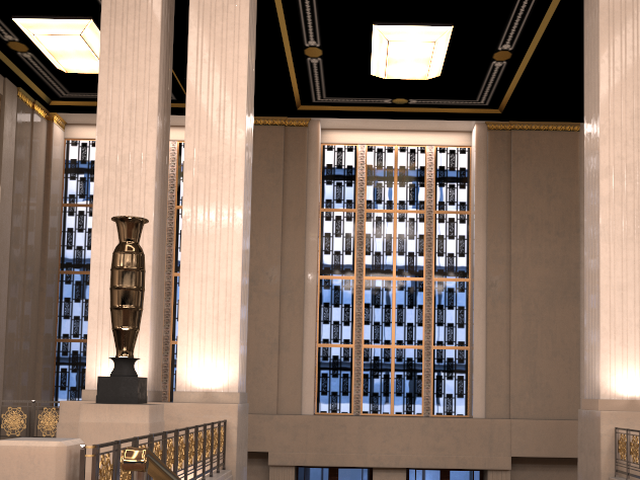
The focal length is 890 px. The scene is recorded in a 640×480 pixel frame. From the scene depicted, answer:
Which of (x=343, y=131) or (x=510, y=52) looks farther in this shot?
(x=343, y=131)

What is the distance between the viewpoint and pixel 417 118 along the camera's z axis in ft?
56.5

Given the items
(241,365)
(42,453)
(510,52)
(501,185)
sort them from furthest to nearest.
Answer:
(501,185)
(510,52)
(241,365)
(42,453)

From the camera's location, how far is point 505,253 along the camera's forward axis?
16852 millimetres

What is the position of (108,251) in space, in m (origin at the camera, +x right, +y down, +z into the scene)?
(-2.39, 0.14, 10.27)

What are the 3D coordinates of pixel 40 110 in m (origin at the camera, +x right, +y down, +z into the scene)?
(-5.22, -2.38, 17.19)

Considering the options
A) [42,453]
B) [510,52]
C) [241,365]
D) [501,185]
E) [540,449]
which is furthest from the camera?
[501,185]

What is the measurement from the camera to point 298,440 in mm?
16055

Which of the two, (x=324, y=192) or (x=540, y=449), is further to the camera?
(x=324, y=192)

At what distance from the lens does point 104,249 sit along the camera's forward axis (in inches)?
405

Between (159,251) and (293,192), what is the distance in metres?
6.83

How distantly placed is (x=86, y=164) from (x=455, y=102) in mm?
7334

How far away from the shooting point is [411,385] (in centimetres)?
1712

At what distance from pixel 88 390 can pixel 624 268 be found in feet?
20.3

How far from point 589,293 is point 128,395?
5442mm

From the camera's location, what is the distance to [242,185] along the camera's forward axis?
10.3 m

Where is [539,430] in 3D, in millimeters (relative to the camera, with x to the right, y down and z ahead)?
(3999, 3473, 15891)

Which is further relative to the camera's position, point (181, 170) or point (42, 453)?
point (181, 170)

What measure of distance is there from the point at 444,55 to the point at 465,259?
4.66 metres

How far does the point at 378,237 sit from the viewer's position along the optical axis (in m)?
17.6

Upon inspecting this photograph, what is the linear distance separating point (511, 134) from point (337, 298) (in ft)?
15.1

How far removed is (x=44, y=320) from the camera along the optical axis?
16940mm

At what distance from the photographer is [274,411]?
54.1ft
